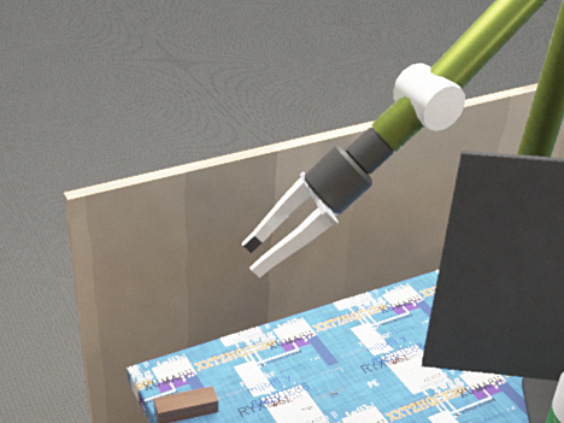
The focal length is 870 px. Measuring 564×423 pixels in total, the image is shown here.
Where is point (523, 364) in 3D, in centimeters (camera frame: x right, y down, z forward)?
(30.9, 19.6, 113.9)

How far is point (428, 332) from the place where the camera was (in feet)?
3.686

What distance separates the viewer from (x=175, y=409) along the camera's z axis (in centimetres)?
114.3

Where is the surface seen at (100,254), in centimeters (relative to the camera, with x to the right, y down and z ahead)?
(-28.5, 6.8, 135.9)

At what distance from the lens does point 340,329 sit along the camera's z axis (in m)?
1.324

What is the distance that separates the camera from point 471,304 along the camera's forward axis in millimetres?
1092

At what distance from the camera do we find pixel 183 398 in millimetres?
1159

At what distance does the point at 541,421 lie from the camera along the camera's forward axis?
1180 mm

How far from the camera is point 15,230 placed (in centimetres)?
266.7

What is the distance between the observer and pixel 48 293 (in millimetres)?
2429

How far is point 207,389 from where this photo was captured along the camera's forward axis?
1.175 m
